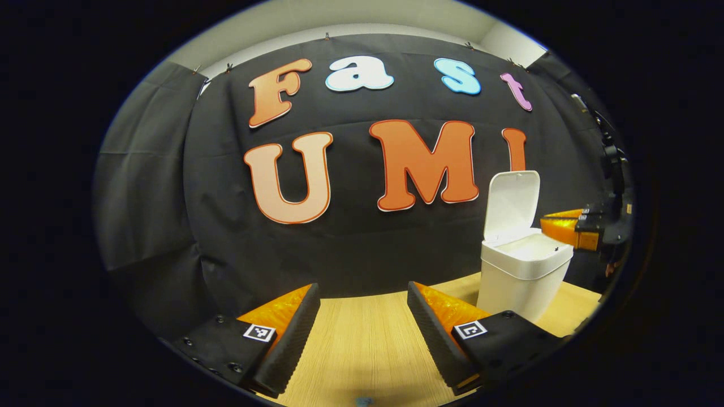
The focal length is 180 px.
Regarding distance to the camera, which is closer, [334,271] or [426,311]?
[426,311]

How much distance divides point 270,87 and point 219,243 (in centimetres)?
69.9

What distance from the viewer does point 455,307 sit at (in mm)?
86

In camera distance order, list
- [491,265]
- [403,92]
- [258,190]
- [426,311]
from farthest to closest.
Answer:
[258,190], [403,92], [491,265], [426,311]

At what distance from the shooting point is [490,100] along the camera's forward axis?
0.44m

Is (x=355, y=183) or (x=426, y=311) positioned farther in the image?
(x=355, y=183)

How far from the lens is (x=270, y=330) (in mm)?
61

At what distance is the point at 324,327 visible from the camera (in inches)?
16.51

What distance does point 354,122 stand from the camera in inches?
19.01

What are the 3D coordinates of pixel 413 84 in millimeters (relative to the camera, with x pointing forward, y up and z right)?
(450, 466, 173)

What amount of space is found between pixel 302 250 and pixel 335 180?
0.28 m

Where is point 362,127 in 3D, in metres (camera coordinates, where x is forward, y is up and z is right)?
(0.484, 0.269, 0.005)

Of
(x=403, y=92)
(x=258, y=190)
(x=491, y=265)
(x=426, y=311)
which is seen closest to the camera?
(x=426, y=311)

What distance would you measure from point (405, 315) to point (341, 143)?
609 millimetres

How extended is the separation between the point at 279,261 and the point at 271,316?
55.1 centimetres

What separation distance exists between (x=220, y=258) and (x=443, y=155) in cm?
88.8

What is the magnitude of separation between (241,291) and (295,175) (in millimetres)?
581

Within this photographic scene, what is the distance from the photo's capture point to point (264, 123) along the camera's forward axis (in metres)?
0.50

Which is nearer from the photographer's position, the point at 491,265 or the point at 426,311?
the point at 426,311

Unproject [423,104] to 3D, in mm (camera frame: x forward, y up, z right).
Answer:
(461, 374, 199)

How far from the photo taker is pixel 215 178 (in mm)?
514

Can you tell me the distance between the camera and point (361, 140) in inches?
19.38

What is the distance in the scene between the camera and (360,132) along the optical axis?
0.49 metres
